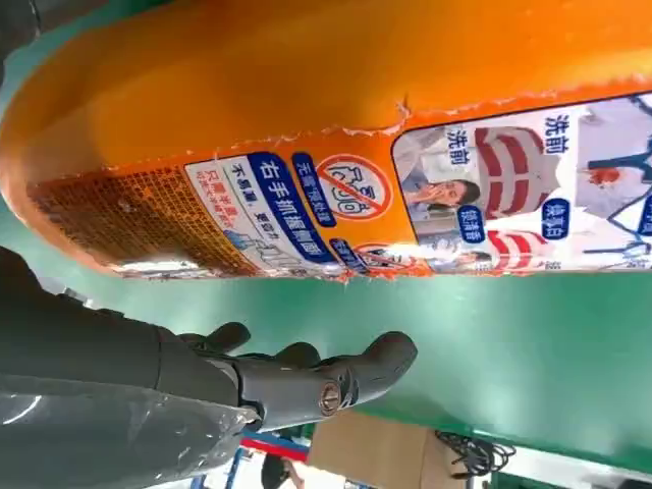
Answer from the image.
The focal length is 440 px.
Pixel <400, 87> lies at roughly 7 centimetres from the camera.
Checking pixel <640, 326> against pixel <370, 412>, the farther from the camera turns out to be pixel <370, 412>.
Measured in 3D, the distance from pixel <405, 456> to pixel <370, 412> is 8 centimetres.
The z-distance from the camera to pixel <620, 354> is 27 centimetres.
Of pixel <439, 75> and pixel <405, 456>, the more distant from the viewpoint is pixel <405, 456>.
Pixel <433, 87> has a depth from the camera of 7 centimetres.
